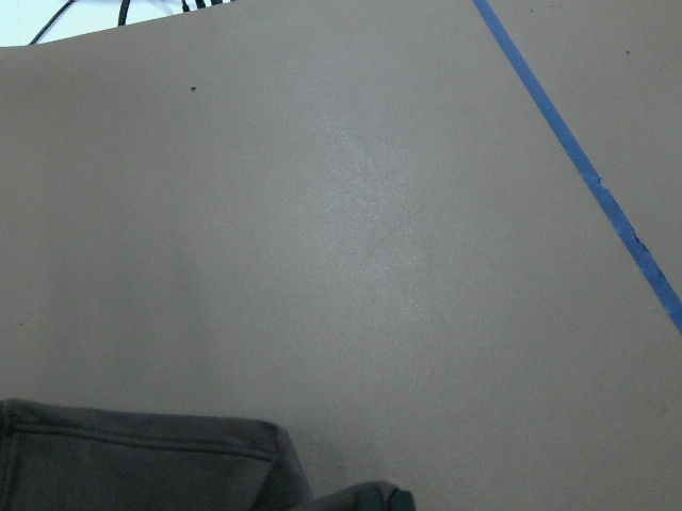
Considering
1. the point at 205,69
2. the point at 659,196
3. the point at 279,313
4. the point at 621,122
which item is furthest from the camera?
the point at 205,69

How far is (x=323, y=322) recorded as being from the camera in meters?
0.255

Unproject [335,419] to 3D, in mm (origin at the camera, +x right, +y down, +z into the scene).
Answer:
(-3, 79, 233)

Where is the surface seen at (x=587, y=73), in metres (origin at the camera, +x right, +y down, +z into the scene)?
(0.165, -0.121, 0.331)

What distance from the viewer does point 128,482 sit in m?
0.220

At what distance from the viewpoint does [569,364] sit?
0.243m

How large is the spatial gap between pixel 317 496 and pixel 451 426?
69 mm

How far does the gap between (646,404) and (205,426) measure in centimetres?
20.9

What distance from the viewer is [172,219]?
0.931ft

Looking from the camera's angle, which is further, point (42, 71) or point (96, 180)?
point (42, 71)

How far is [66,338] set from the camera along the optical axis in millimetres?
253

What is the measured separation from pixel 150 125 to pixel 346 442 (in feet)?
0.750

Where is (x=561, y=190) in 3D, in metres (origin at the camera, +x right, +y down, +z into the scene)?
(0.128, -0.038, 0.289)

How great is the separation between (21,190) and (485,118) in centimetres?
28.8

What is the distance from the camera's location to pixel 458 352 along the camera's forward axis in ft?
0.808

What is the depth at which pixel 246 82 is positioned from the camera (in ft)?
1.088

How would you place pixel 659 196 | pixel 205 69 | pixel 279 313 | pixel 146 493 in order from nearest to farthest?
pixel 146 493 < pixel 279 313 < pixel 659 196 < pixel 205 69

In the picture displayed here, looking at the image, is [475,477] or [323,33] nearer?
[475,477]

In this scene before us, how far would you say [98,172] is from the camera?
0.982ft

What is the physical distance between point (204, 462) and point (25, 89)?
0.277 m

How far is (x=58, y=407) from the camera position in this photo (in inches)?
9.22

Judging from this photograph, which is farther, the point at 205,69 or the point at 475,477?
the point at 205,69

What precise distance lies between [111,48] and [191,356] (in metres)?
0.238
